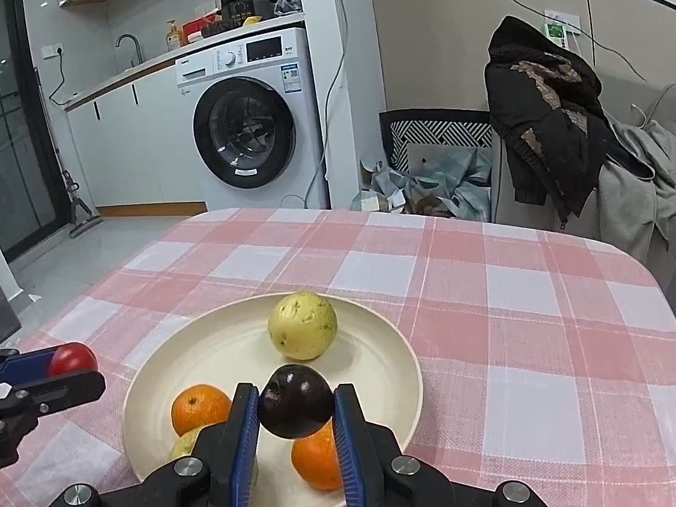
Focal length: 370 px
[request] What's the depth to the dark purple plum at (298, 399)? No need to be exact.
[reply] Its depth is about 4 inches.
[request] how wide is the dark purple plum at (298, 399), more than 2 inches? Write 1 for yes and 0 for no.
[reply] 0
